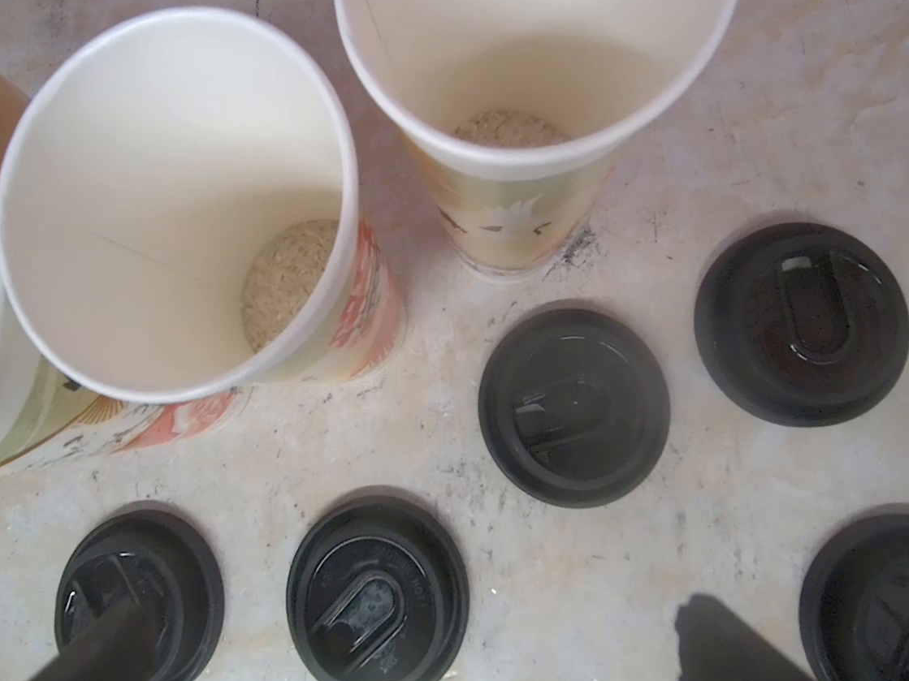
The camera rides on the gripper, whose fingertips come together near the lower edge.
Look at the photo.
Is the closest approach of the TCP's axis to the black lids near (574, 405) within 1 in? no
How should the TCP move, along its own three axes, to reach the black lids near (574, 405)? right: 3.0 in, then down: 2.0 in, then forward: 6.1 in
